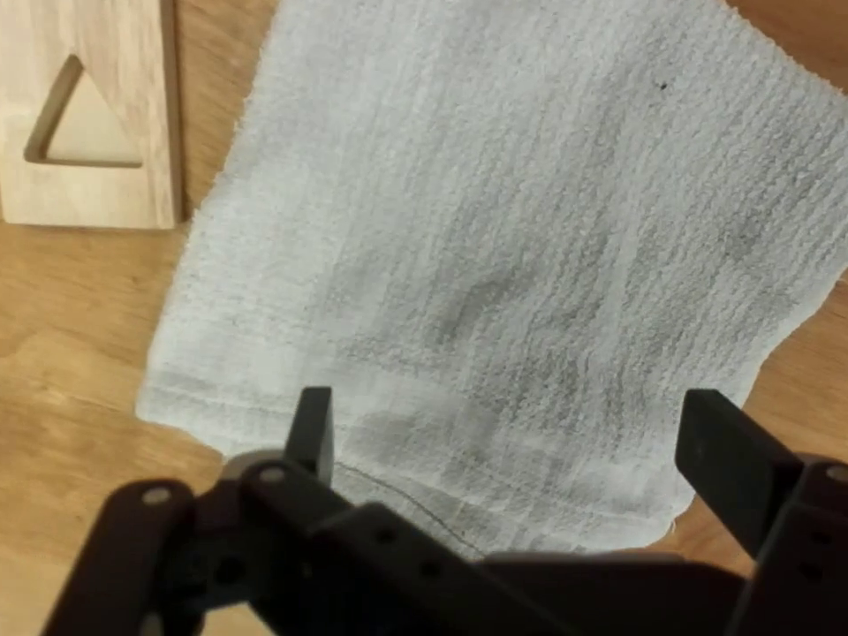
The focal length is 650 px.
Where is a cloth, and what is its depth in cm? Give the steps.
Pixel: (489, 230)
Opposite edges: (237, 130), (772, 351)
Apparent size = sqrt((772 - 237)**2 + (351 - 130)**2) = 579 px
True size ~ 19.8 cm
Distance = focal length * true size / apparent size = 650 * 19.8 / 579 = 22.2 cm
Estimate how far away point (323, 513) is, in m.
0.103
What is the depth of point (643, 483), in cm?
24.6
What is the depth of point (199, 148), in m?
0.215
